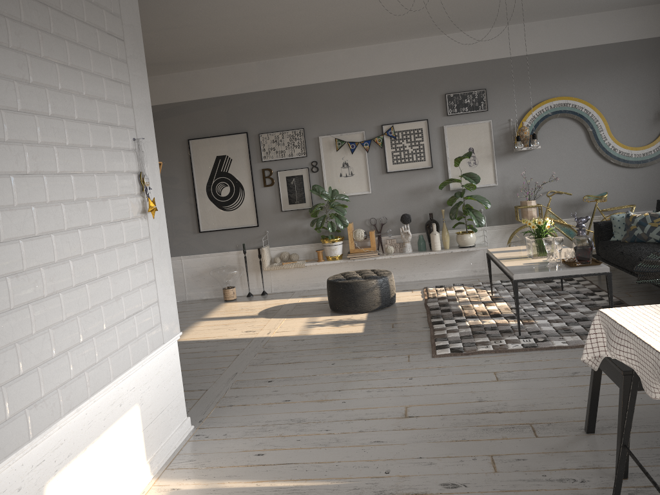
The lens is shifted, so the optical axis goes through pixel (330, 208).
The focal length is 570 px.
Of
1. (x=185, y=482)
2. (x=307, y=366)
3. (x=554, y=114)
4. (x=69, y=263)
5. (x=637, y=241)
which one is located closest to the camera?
(x=69, y=263)

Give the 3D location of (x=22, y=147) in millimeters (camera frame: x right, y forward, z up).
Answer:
(-1167, 2168, 233)

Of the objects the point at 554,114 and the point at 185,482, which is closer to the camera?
the point at 185,482

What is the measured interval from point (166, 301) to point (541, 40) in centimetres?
561

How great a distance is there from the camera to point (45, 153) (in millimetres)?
2300

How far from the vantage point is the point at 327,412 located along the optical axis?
11.4 ft

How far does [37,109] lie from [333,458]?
2130mm

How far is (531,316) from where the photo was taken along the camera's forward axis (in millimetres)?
4968

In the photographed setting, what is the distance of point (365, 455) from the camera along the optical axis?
2.89m

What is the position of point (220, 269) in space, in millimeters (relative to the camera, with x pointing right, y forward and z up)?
(-1375, 7178, -762)

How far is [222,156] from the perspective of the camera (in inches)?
293

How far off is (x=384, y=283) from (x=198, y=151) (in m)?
3.18

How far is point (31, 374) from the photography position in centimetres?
209

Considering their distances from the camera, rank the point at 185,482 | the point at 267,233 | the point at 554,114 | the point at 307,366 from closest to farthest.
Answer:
the point at 185,482, the point at 307,366, the point at 554,114, the point at 267,233

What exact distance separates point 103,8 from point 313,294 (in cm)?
475

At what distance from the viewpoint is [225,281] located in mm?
7152

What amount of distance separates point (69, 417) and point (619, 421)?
2.29m

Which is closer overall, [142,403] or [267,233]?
[142,403]

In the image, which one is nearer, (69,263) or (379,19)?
(69,263)

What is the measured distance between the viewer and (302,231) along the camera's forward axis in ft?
24.2

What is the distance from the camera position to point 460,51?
6981 millimetres

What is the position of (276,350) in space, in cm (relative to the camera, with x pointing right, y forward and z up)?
(-45, 486, -121)

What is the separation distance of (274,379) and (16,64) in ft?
9.16
